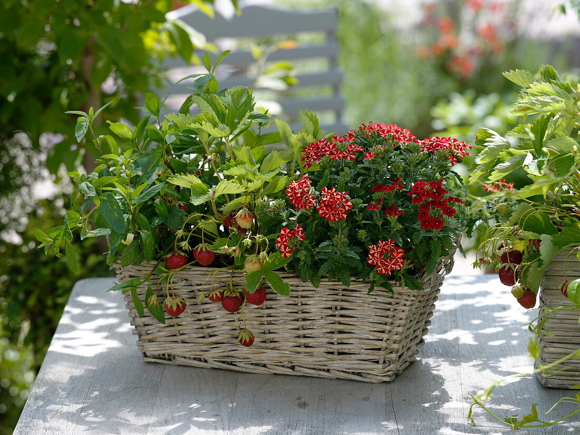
Question: What's the distance between the chair slat near (249, 81) and the wicker basket near (293, 327)? Tell me briefly.
Answer: They're about 129.8 centimetres apart.

Question: Given the chair slat near (249, 81) and the woven basket rim near (322, 284), return the one closer to the camera. Tell me briefly.
Answer: The woven basket rim is closest.

Question: Give the true size of the woven basket rim near (322, 284) along its longest axis. Tell me briefly.
Answer: I'd say 37.4 centimetres.

